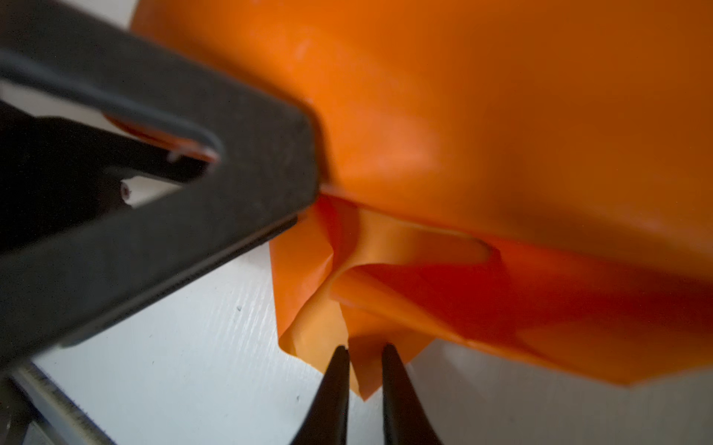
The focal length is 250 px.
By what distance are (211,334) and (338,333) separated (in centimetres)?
8.4

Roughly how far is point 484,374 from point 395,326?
0.040 meters

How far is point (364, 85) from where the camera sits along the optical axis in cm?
4.8

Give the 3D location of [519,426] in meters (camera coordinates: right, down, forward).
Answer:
(0.059, 0.074, 0.094)

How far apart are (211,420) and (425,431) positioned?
13.3 cm

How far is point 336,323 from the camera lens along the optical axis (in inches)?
4.20

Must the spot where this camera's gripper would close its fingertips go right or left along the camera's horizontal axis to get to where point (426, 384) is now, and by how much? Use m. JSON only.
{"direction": "right", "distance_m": 0.027}

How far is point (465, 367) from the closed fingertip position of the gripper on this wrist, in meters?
0.043

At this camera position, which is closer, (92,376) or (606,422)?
(606,422)

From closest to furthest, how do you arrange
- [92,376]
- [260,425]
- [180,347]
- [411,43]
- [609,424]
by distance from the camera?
[411,43], [609,424], [260,425], [180,347], [92,376]

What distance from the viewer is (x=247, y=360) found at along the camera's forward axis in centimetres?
13.2

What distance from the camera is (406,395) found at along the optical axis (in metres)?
0.069

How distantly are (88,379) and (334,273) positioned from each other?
0.677ft

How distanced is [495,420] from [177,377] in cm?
16.7

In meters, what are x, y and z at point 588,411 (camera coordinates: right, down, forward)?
(0.081, 0.064, 0.089)

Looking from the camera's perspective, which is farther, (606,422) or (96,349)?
(96,349)

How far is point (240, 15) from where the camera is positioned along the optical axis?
0.052m

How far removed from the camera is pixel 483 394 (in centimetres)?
9.9

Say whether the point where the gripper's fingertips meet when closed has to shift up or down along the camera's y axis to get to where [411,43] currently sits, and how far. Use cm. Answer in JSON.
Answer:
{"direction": "up", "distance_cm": 8.1}

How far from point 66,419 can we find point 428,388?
24.6cm

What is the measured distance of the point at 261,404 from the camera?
126 millimetres

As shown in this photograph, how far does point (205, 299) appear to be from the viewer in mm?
146

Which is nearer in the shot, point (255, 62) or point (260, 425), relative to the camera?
point (255, 62)

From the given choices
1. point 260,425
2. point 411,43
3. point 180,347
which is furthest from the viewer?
point 180,347

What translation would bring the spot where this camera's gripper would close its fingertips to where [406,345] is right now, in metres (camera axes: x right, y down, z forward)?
(0.018, -0.002, 0.006)

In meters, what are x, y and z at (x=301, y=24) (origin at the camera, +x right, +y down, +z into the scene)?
(-0.012, -0.035, 0.049)

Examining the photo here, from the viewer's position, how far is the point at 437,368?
10.5cm
